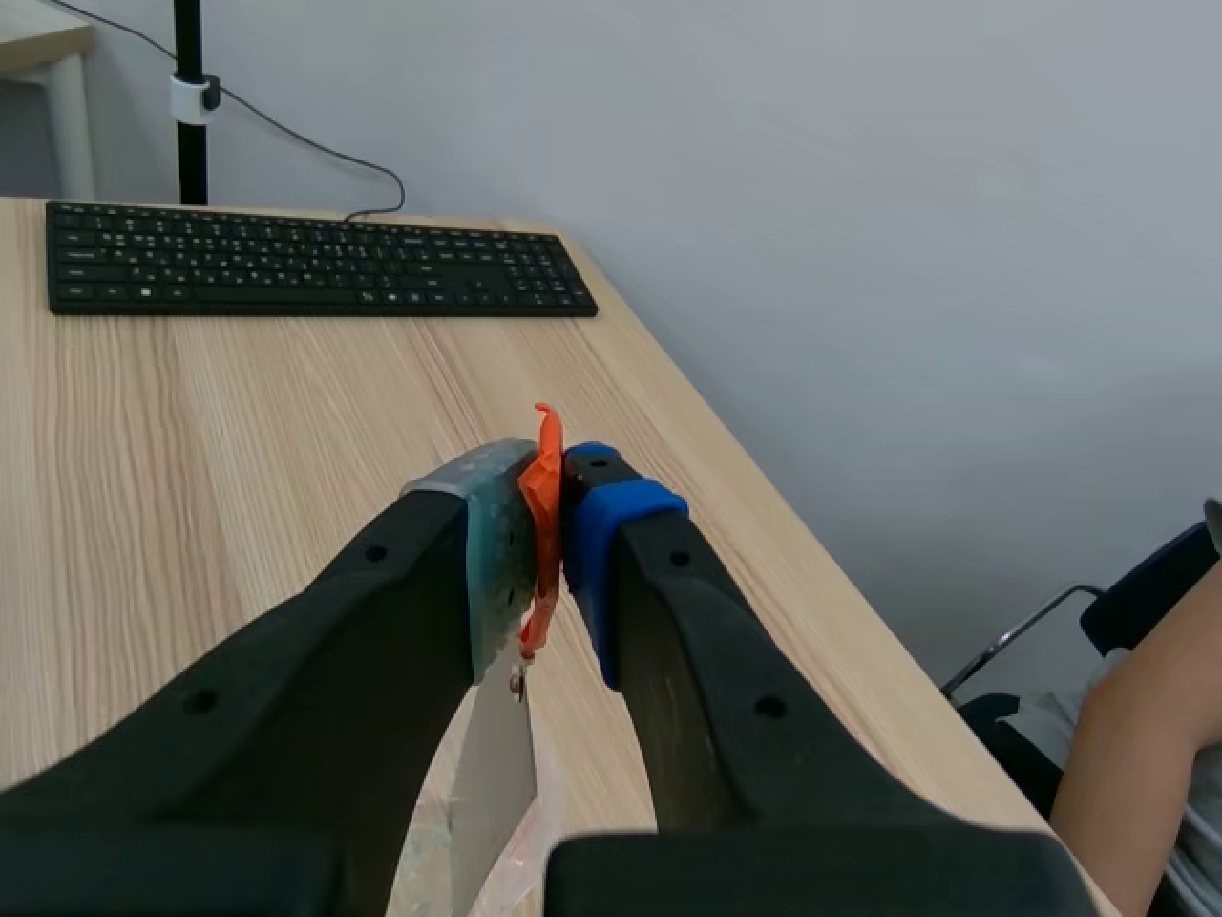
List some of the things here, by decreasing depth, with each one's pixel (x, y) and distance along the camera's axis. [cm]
1. black chair: [1119, 616]; 78.1 cm
2. black metal pole: [191, 138]; 61.5 cm
3. black keyboard: [102, 258]; 50.6 cm

